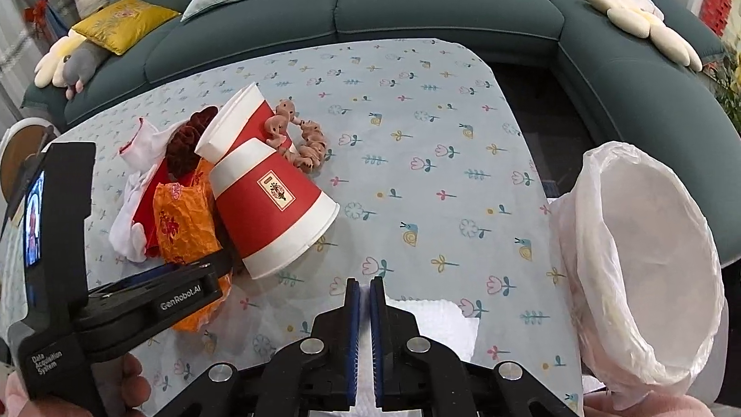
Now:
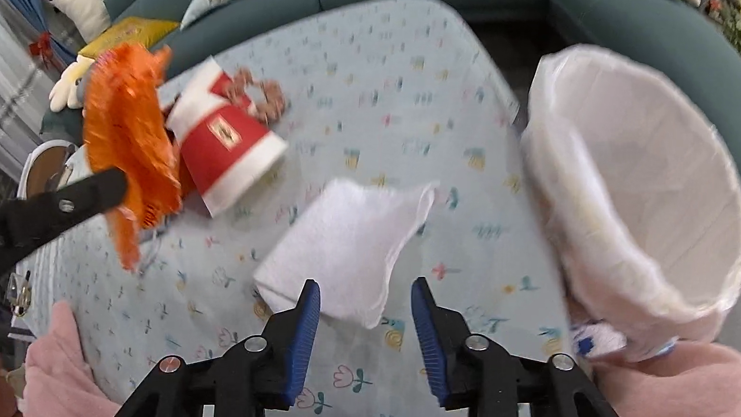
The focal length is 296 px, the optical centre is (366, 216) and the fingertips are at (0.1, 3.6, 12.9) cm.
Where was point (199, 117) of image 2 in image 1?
[246, 170]
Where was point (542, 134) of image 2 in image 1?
[590, 240]
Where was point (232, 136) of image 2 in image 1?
[285, 195]
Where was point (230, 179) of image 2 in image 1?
[280, 243]
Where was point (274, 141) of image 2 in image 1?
[329, 204]
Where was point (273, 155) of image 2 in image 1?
[326, 219]
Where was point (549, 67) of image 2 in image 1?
[595, 166]
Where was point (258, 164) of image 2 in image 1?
[312, 229]
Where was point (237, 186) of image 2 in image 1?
[287, 251]
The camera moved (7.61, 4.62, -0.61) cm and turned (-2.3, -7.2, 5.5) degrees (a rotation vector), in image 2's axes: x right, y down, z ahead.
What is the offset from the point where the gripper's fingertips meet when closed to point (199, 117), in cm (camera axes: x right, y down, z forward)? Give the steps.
Match in image 1: (246, 170)
Lens distortion: too large to triangulate
Depth by eye: about 20.3 cm
Right of the camera: about -13.6 cm
Down from the camera: about -8.0 cm
From the fingertips = (right, down, depth) - fingertips = (-13.6, -8.0, 20.3) - (0.1, 3.6, 12.9) = (-13.7, -11.6, 7.4) cm
Between the fingers? no
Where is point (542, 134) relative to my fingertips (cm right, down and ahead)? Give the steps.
Match in image 1: (590, 240)
Lens distortion: too large to triangulate
Depth by eye: about 16.0 cm
Right of the camera: about 11.3 cm
Down from the camera: about -5.2 cm
From the fingertips = (right, down, depth) - fingertips = (11.3, -5.2, 16.0) - (0.1, 3.6, 12.9) = (11.2, -8.8, 3.1) cm
Between the fingers? no
